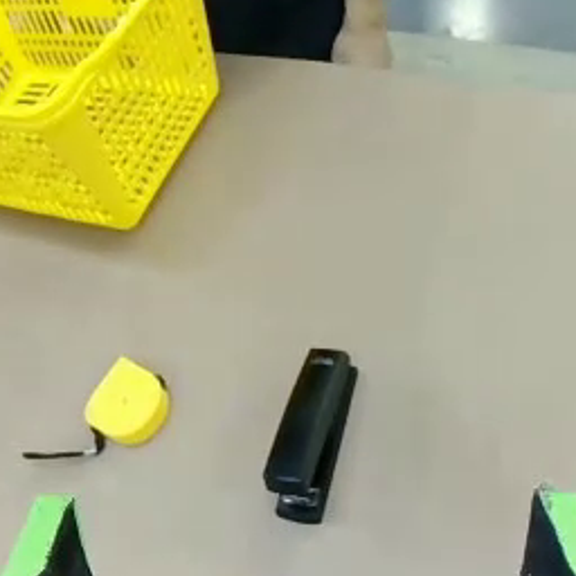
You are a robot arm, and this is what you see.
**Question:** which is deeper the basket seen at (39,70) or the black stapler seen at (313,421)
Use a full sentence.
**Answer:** Of the basket seen at (39,70) and the black stapler seen at (313,421), the more remote from the camera is the basket.

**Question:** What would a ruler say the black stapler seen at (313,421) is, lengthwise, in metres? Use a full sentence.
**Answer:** End to end, the black stapler seen at (313,421) spans about 0.119 m.

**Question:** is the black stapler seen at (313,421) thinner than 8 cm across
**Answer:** yes

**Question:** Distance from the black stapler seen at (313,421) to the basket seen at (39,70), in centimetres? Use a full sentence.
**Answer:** The basket seen at (39,70) and the black stapler seen at (313,421) are 58.9 cm apart.

